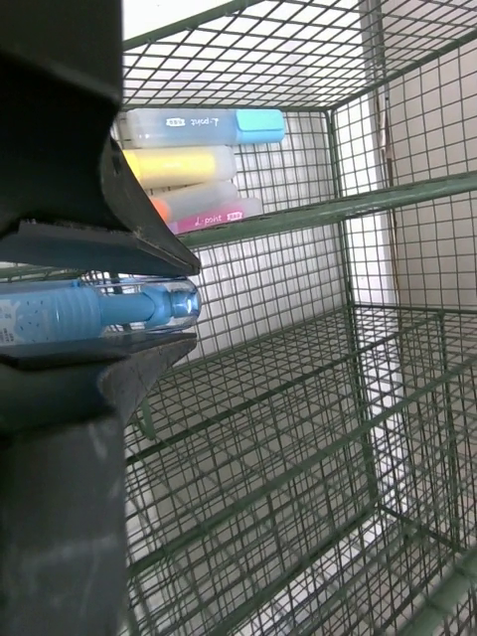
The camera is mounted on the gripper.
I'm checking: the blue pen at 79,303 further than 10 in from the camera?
nope
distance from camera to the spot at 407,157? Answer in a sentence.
It's 15.4 in away.
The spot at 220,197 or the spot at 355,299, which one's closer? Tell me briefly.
Looks like the spot at 220,197.
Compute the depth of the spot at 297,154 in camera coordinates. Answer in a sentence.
I'd estimate 12.6 in.
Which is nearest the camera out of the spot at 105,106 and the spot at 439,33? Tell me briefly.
The spot at 105,106, I think.
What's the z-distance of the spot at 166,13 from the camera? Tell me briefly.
Depth: 10.1 in.
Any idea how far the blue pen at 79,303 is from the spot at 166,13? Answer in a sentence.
It comes to 9.1 in.
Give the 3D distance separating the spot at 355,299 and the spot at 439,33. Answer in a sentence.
The distance is about 8.0 in.
